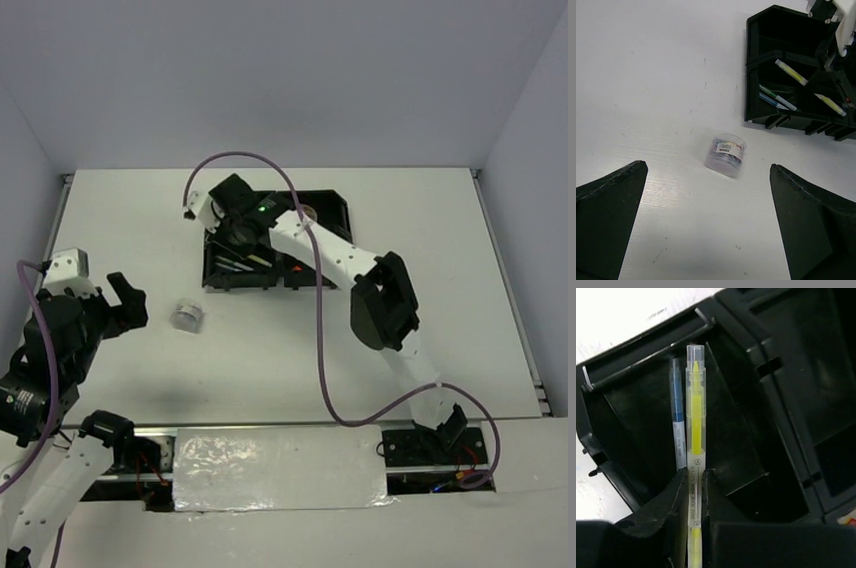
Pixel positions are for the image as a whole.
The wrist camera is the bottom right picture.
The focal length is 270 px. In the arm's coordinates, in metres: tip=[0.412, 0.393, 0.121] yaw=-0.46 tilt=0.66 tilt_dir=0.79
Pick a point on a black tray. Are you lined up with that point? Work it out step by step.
Black tray: at (586, 409)
Spot straight below the gripper: (696, 474)
Offset right in the image ≈ -0.062 m
Offset up in the image ≈ 0.034 m
Image right, in the arm's axes = (cos(yaw), sin(yaw)) = (cos(-0.46), sin(-0.46)) = (0.896, -0.444)
Image up, in the arm's axes = (-sin(yaw), cos(yaw)) = (0.444, 0.896)
Move = offset right × image right + offset up × image up = -0.062 × (0.896, -0.444) + 0.034 × (0.444, 0.896) = (-0.040, 0.058) m
Goal = tip + move = (0.412, 0.393) + (-0.040, 0.058) = (0.372, 0.451) m
Distance to move = √((-0.040)² + 0.058²) = 0.070 m
Lined up (within 0.02 m)? 0.070 ≥ 0.02, so no
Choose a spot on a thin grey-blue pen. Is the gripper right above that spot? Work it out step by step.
Thin grey-blue pen: at (678, 409)
Spot straight below the gripper: (696, 474)
Offset right in the image ≈ 0.002 m
Offset up in the image ≈ 0.025 m
Image right, in the arm's axes = (cos(yaw), sin(yaw)) = (cos(-0.46), sin(-0.46)) = (0.896, -0.444)
Image up, in the arm's axes = (-sin(yaw), cos(yaw)) = (0.444, 0.896)
Move = offset right × image right + offset up × image up = 0.002 × (0.896, -0.444) + 0.025 × (0.444, 0.896) = (0.013, 0.022) m
Goal = tip + move = (0.412, 0.393) + (0.013, 0.022) = (0.425, 0.415) m
Distance to move = √(0.013² + 0.022²) = 0.026 m
Lined up (within 0.02 m)? 0.026 ≥ 0.02, so no
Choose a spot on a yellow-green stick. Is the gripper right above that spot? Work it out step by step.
Yellow-green stick: at (695, 416)
Spot straight below the gripper: (696, 474)
Offset right in the image ≈ -0.001 m
Offset up in the image ≈ 0.034 m
Image right, in the arm's axes = (cos(yaw), sin(yaw)) = (cos(-0.46), sin(-0.46)) = (0.896, -0.444)
Image up, in the arm's axes = (-sin(yaw), cos(yaw)) = (0.444, 0.896)
Move = offset right × image right + offset up × image up = -0.001 × (0.896, -0.444) + 0.034 × (0.444, 0.896) = (0.014, 0.031) m
Goal = tip + move = (0.412, 0.393) + (0.014, 0.031) = (0.426, 0.424) m
Distance to move = √(0.014² + 0.031²) = 0.034 m
Lined up (within 0.02 m)? 0.034 ≥ 0.02, so no
